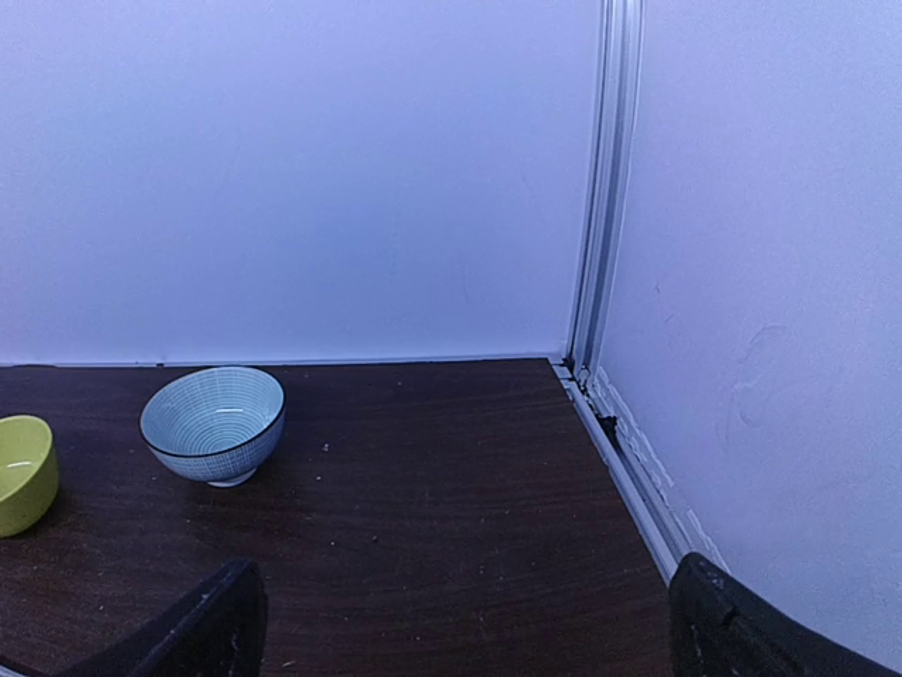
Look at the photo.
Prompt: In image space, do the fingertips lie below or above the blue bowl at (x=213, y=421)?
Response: below

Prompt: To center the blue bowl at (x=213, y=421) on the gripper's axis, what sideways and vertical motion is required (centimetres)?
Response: 19.7 to the left, then 11.3 down

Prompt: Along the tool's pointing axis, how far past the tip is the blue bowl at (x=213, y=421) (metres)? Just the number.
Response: 0.223

